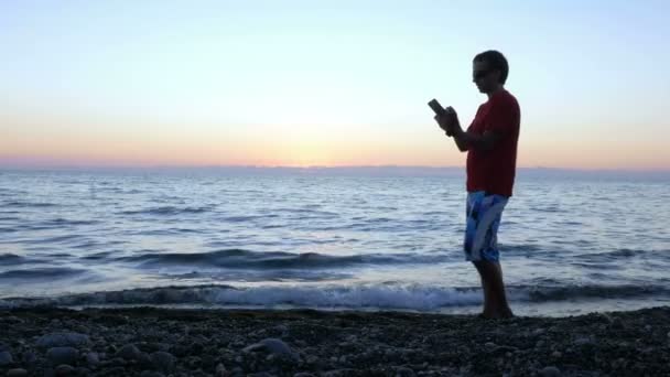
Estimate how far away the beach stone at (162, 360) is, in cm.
346.9
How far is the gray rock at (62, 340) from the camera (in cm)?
389.5
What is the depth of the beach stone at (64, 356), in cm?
348.6
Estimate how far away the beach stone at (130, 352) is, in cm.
359.2
